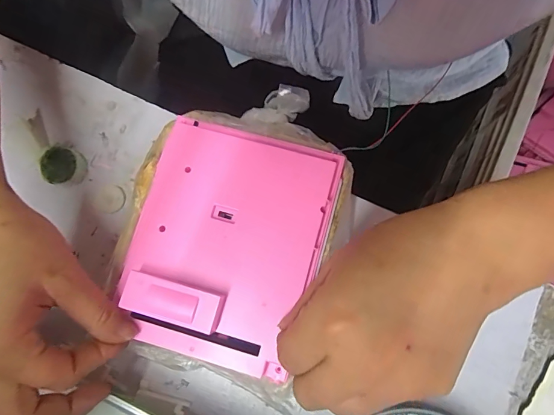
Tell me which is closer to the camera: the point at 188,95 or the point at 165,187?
the point at 165,187

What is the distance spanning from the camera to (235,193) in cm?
26.5

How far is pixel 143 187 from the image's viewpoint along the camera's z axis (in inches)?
11.17

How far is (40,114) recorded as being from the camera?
13.62 inches

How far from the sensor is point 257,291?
0.25 meters

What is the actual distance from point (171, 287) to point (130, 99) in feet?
0.64

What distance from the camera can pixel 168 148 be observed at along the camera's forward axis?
0.925 feet

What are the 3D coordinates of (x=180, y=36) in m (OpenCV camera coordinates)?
(-0.115, -0.203, 0.457)

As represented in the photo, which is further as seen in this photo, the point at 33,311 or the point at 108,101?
the point at 108,101

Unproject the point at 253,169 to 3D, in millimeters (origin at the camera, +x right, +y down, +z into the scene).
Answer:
(-16, -27, 268)

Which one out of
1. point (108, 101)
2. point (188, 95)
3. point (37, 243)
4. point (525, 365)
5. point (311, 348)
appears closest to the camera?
point (311, 348)

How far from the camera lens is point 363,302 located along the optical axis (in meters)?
0.17

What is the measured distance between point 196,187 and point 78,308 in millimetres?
103

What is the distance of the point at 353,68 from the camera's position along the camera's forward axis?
0.867 ft

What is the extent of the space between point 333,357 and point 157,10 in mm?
789

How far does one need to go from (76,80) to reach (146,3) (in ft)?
1.57

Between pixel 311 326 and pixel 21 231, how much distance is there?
0.16 m

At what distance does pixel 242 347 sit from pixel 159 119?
211 mm

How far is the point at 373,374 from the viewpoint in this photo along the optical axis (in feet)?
0.54

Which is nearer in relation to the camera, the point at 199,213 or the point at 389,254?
the point at 389,254

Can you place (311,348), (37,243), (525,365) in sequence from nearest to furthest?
(311,348), (37,243), (525,365)

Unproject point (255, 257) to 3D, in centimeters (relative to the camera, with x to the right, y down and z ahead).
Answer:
(-1.4, 3.4, 25.6)

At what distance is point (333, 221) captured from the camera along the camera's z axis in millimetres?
276
